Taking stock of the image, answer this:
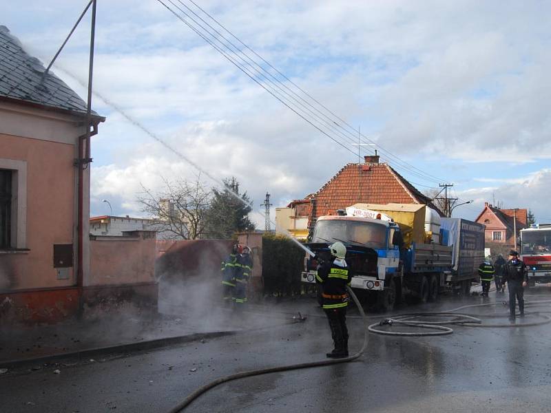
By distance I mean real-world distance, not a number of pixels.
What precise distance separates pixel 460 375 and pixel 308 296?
472 inches

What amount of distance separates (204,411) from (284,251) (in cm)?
1300

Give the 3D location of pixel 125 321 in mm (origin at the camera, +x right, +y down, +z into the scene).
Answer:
(-2901, 2221, 11070)

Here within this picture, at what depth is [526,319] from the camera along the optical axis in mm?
13789

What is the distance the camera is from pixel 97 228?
32219mm

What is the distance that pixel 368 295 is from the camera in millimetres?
14844

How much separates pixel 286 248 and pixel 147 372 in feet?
37.7

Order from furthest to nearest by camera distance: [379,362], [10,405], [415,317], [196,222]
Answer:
[196,222] > [415,317] > [379,362] > [10,405]

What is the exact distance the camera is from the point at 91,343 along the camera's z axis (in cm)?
886

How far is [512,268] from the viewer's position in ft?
46.4

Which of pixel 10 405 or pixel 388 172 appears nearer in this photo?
pixel 10 405

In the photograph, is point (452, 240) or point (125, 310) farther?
point (452, 240)

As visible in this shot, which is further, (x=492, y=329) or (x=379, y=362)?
(x=492, y=329)

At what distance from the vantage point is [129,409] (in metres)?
5.70

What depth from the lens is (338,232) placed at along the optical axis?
47.8 ft

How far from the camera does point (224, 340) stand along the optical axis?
33.0 ft

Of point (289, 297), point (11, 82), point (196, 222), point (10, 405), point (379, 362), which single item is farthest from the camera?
point (196, 222)

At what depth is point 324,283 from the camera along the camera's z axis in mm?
8242

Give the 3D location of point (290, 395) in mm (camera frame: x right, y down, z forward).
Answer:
(169, 2066, 6246)

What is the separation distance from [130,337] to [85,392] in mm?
3133

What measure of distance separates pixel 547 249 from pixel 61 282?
2141 centimetres

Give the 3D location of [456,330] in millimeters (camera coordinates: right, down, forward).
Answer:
(3619, 2465, 11398)

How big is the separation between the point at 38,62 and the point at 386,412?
399 inches
